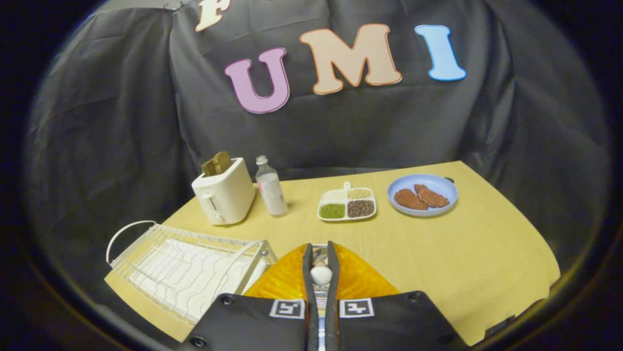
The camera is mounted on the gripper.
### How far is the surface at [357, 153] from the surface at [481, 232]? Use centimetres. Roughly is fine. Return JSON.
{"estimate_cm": 58}

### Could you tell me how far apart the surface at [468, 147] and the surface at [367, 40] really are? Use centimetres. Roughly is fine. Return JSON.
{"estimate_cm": 64}

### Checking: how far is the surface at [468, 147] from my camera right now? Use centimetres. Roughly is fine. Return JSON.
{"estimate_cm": 62}

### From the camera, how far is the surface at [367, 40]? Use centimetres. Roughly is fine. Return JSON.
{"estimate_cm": 57}

